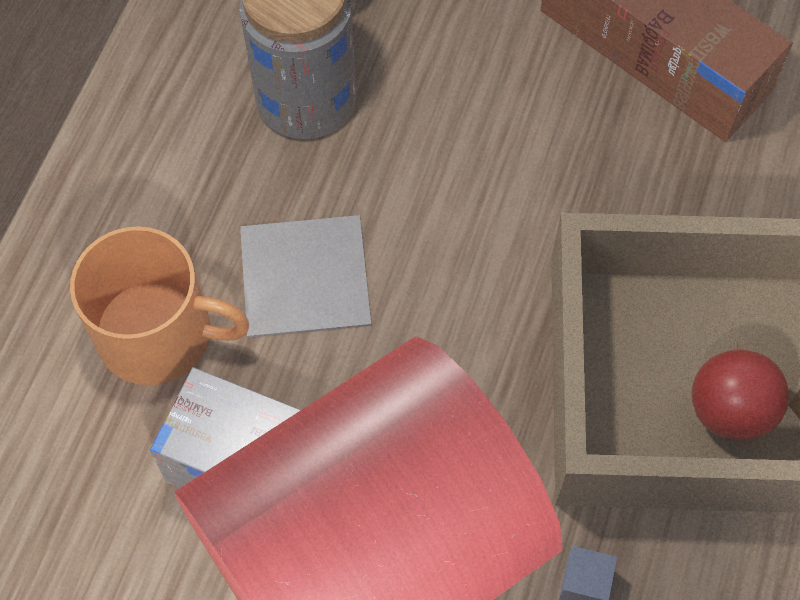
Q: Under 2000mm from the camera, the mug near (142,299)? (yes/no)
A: yes
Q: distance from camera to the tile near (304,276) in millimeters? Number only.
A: 1076
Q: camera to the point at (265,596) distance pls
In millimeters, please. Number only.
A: 445
